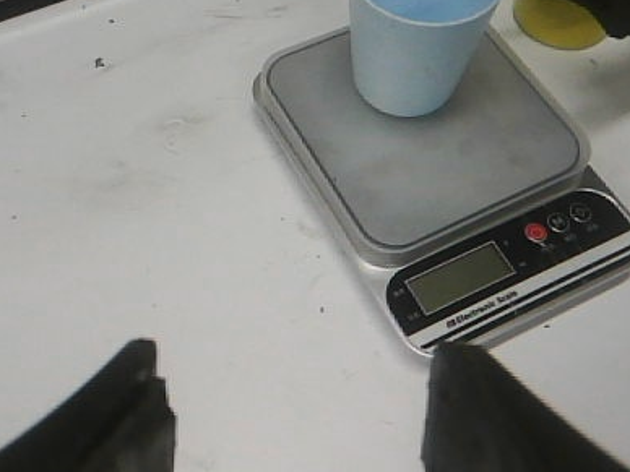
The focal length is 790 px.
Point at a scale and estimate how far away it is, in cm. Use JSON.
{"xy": [474, 218], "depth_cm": 40.6}
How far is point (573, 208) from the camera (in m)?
0.426
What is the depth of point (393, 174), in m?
0.415
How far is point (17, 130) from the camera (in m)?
0.467
